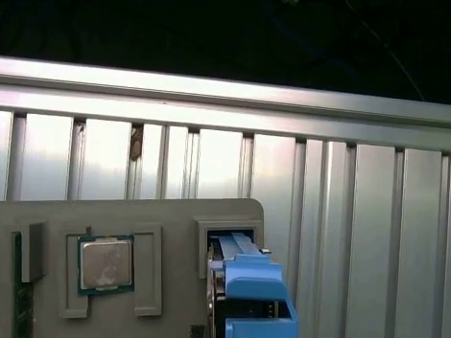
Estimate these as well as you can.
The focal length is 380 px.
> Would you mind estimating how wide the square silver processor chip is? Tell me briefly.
3.2 centimetres or so.
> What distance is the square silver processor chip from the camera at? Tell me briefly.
Estimated at 24.7 centimetres.
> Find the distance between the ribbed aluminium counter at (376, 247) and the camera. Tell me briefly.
Somewhere near 29.0 centimetres.
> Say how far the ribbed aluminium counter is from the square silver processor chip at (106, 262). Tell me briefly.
Roughly 19.9 centimetres.
